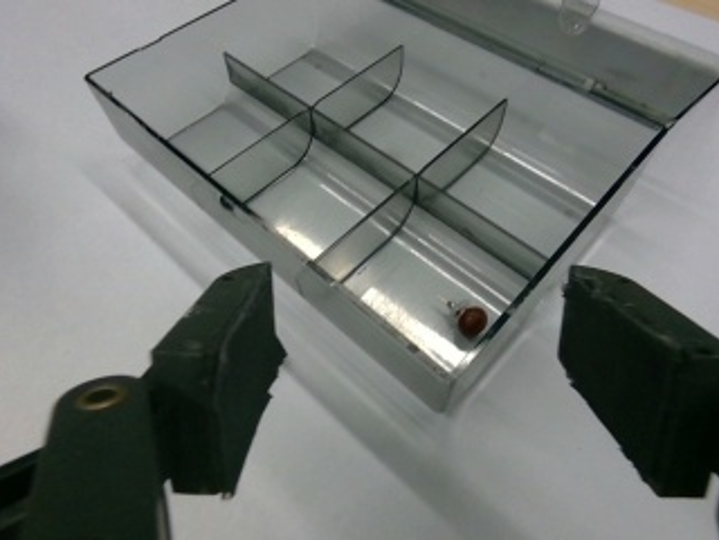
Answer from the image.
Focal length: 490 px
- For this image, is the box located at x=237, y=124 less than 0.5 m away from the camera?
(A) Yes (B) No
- A
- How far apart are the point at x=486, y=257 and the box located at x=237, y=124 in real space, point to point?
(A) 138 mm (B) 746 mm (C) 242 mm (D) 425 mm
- A
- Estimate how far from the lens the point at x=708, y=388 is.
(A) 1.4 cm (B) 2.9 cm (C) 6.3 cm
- C
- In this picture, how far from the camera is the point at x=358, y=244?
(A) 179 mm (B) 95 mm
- A
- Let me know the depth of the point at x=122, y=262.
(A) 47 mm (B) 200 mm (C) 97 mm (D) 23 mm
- B
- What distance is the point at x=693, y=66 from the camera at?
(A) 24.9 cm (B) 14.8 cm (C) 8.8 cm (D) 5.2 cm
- A
